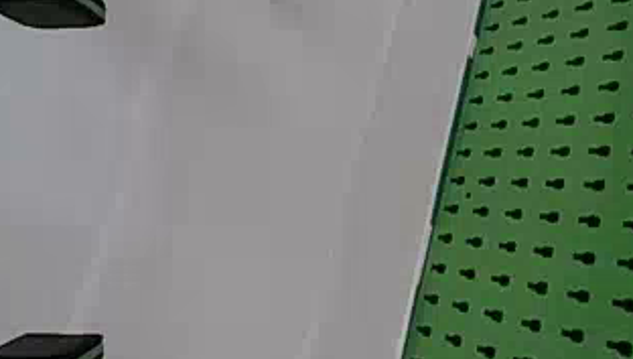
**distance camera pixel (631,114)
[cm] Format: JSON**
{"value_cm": 58.4}

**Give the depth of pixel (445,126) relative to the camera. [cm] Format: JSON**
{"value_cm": 74.3}

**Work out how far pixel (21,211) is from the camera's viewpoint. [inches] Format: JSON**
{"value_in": 13.4}

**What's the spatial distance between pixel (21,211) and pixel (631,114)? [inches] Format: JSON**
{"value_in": 27.9}

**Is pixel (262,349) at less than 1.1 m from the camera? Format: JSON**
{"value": true}

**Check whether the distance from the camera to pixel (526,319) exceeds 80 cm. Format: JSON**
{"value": false}

